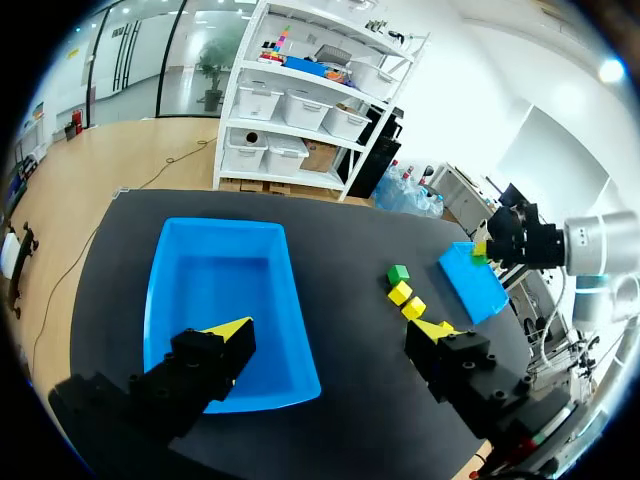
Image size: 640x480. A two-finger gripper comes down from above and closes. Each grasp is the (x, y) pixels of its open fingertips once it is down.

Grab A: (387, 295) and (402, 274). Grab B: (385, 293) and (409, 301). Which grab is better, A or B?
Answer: A

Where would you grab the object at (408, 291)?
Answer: [[381, 283], [411, 286]]

